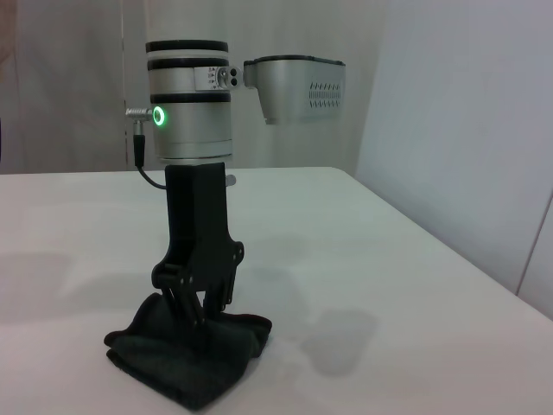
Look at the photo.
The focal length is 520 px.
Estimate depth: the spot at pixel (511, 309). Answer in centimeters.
Approximately 55.6 centimeters.
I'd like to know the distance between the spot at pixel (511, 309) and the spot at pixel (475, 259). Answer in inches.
~5.6 inches
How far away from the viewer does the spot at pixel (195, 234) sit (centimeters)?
That's 35.9 centimeters.
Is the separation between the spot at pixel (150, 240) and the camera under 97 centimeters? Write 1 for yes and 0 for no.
1
